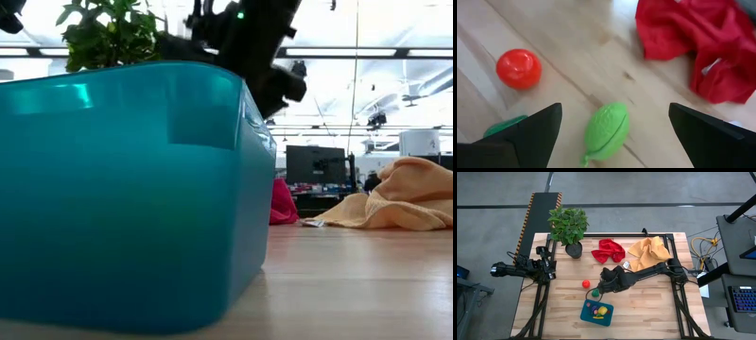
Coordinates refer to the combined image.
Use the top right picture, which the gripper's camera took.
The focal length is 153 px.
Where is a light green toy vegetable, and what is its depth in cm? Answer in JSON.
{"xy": [606, 129], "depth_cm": 16.8}
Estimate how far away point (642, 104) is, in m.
0.230
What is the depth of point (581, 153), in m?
0.198
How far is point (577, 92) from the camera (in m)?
0.227
